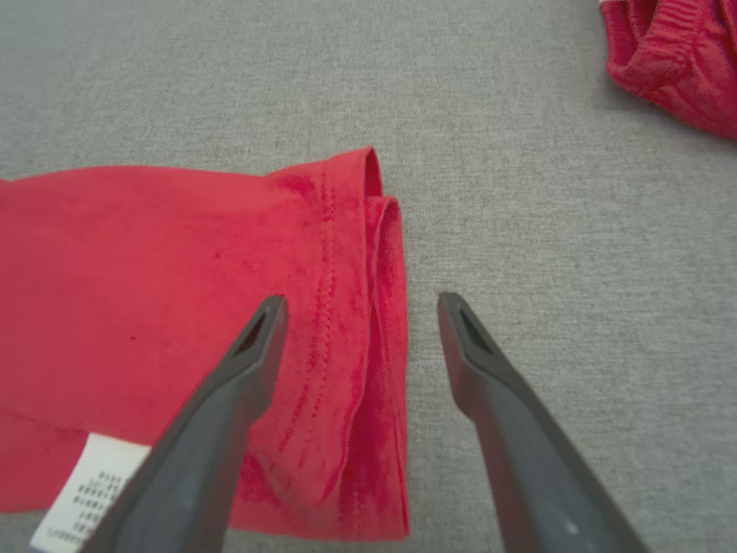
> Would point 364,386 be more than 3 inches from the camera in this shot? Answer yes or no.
yes
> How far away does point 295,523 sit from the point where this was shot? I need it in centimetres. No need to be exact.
11
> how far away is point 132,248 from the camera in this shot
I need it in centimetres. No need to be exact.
14
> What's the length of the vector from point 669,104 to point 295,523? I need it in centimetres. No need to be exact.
21
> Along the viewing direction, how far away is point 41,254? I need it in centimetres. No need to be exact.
14
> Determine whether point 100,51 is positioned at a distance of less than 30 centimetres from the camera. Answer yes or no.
yes
